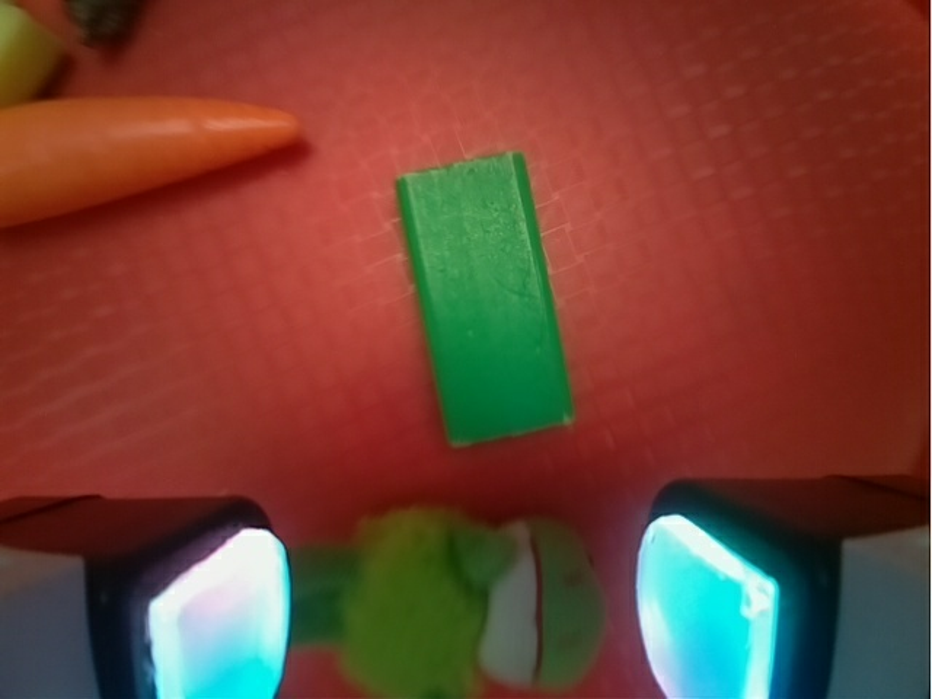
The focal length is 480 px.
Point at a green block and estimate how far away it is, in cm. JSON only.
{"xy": [481, 297], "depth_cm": 10.5}
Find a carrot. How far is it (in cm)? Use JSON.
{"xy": [130, 147], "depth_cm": 10.2}
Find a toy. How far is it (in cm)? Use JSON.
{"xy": [466, 605], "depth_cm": 9.3}
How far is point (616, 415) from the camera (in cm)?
11.9
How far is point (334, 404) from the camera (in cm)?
12.1
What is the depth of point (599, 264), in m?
0.12
